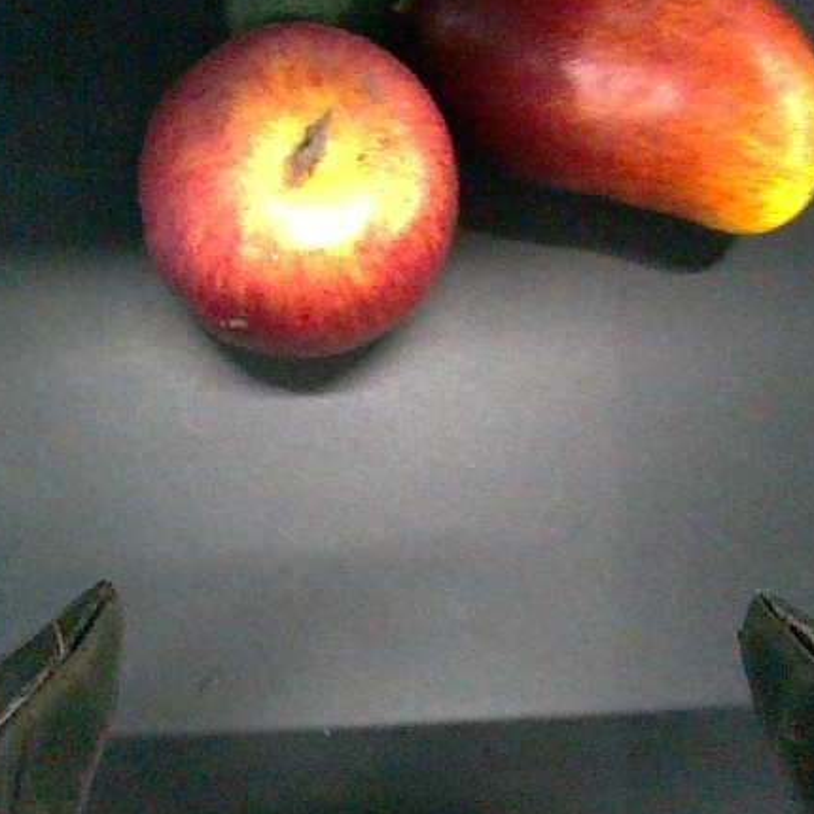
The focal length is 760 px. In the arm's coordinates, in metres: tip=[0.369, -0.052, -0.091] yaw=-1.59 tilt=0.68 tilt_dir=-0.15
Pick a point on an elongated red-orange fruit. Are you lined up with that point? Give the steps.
Elongated red-orange fruit: at (623, 95)
Where the gripper would land if lowered vertically: (347, 582)
Error right in the image: about 0.059 m
Error up in the image: about 0.120 m
Image right, in the arm's axes = (cos(yaw), sin(yaw)) = (cos(-1.59), sin(-1.59)) = (-0.019, -1.000)
Image up, in the arm's axes = (-sin(yaw), cos(yaw)) = (1.000, -0.019)
Move = error right * image right + error up * image up = 0.059 * (-0.019, -1.000) + 0.120 * (1.000, -0.019) = (0.119, -0.061) m
New position = tip + move = (0.369, -0.052) + (0.119, -0.061) = (0.488, -0.113) m
Distance to move = sqrt(0.119^2 + (-0.061)^2) = 0.134 m
Lined up (within 0.02 m)? 0.134 >= 0.02, so no
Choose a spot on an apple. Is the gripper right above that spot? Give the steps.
Apple: at (298, 188)
Where the gripper would land if lowered vertically: (347, 582)
Error right in the image: about -0.019 m
Error up in the image: about 0.084 m
Image right, in the arm's axes = (cos(yaw), sin(yaw)) = (cos(-1.59), sin(-1.59)) = (-0.019, -1.000)
Image up, in the arm's axes = (-sin(yaw), cos(yaw)) = (1.000, -0.019)
Move = error right * image right + error up * image up = -0.019 * (-0.019, -1.000) + 0.084 * (1.000, -0.019) = (0.084, 0.017) m
New position = tip + move = (0.369, -0.052) + (0.084, 0.017) = (0.453, -0.035) m
Distance to move = sqrt(0.084^2 + 0.017^2) = 0.086 m
Lined up (within 0.02 m)? 0.086 >= 0.02, so no
